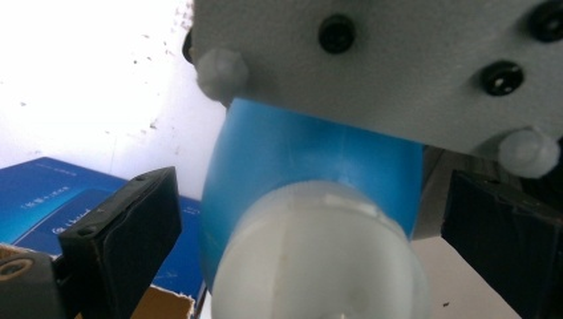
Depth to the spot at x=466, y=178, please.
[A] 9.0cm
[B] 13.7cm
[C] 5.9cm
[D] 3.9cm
A

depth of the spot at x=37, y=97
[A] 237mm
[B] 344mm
B

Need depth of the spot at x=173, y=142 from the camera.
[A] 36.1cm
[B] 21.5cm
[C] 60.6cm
A

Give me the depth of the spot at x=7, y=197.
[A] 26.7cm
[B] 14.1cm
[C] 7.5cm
A

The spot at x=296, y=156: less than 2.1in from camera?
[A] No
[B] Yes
A

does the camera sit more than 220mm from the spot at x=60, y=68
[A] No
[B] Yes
B

